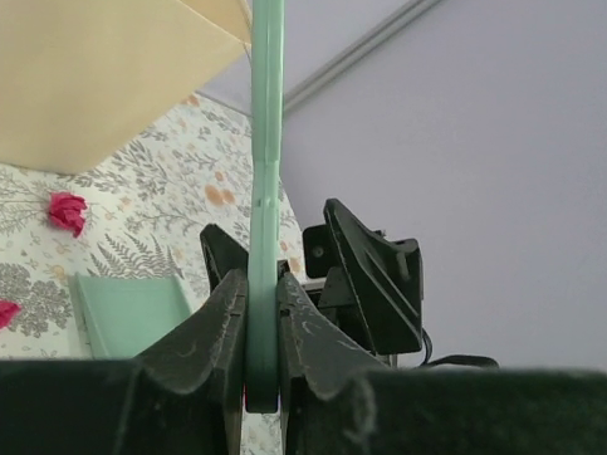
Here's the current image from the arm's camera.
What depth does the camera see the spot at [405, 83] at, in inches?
37.2 in

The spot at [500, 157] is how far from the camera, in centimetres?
84.5 cm

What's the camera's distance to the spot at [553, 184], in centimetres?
80.2 cm

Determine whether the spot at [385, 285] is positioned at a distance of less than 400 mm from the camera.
yes

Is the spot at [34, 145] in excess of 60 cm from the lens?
no

